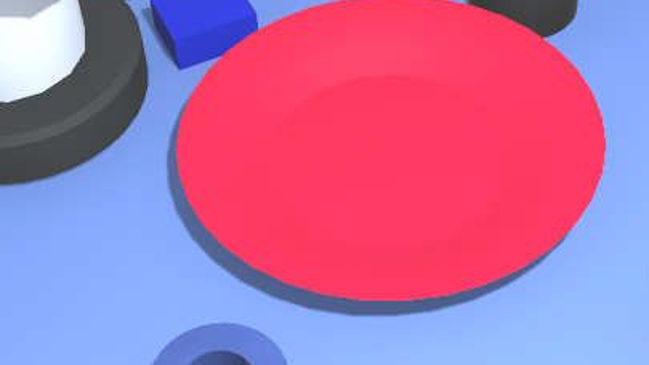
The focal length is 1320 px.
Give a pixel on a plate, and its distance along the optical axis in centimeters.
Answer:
(391,148), 68.4 centimeters

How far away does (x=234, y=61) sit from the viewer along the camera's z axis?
711mm

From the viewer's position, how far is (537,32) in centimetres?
73.6

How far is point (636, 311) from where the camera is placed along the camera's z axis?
2.011ft

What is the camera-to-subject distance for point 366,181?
66.9 centimetres

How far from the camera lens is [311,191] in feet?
2.19

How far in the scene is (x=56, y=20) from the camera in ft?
2.17

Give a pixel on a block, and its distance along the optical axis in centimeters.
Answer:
(202, 20), 73.2 centimeters

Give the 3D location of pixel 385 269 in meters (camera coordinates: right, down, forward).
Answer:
(0.028, 0.041, 0.621)

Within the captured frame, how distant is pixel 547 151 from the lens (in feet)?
2.19

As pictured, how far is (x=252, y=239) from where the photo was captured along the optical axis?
2.067 feet

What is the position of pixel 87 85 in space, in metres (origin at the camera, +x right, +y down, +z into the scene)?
(-0.123, -0.051, 0.682)
